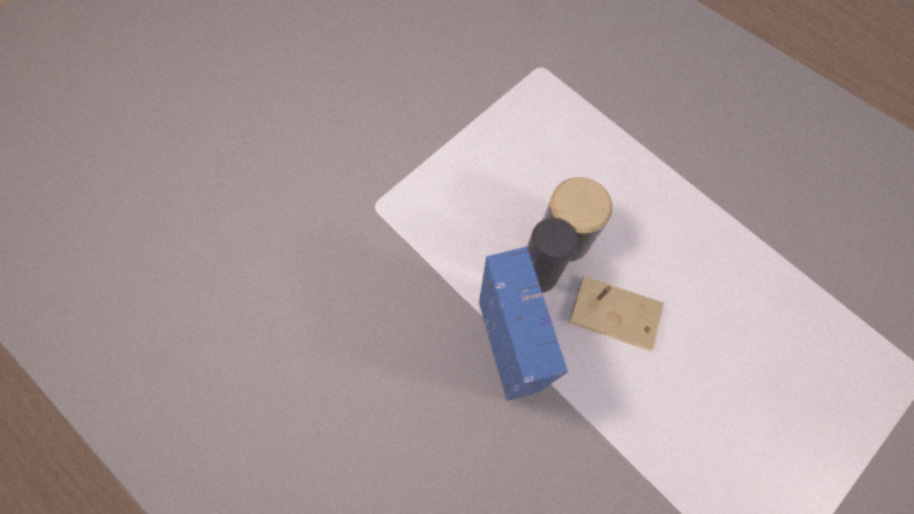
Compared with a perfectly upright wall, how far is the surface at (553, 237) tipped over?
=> 90°.
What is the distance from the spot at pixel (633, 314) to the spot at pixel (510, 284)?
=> 9.5 inches.
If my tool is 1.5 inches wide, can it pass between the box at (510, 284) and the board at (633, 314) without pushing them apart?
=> Yep.
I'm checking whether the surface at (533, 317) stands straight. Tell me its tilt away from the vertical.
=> 90°.
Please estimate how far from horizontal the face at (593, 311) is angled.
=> 0°.
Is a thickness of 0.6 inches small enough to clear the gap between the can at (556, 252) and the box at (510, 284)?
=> Yep.
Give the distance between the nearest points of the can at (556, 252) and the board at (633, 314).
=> 1.2 inches.
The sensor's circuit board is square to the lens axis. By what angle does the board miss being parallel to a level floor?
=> 20°.
